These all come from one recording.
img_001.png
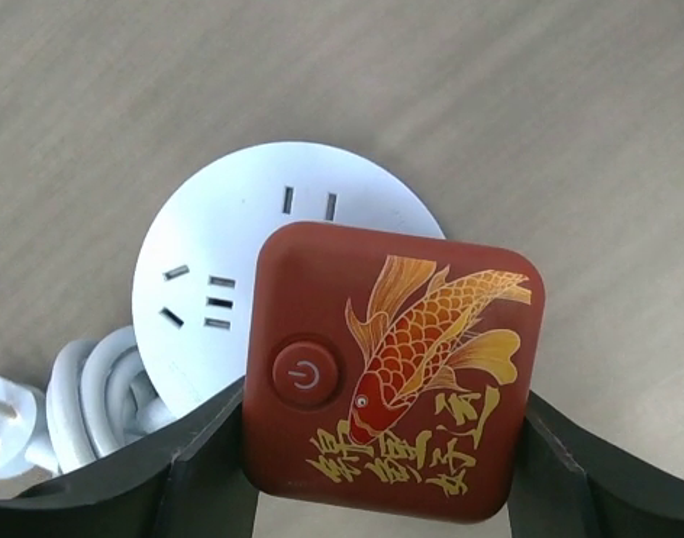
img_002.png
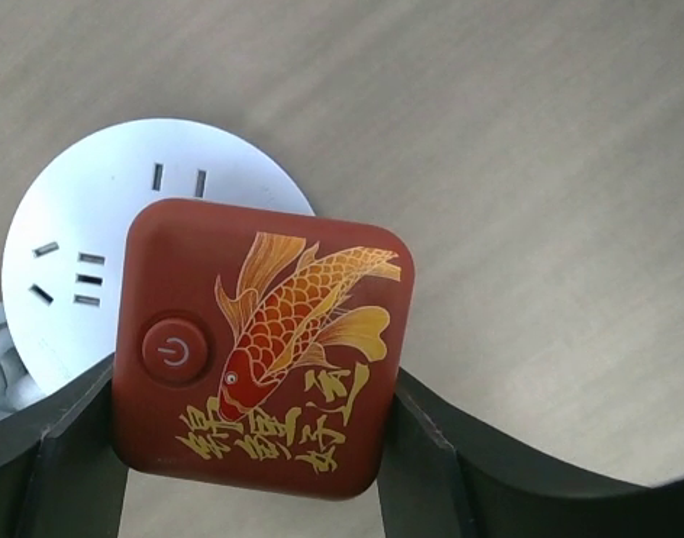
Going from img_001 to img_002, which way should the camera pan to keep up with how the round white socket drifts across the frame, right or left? Left
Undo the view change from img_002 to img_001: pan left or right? Right
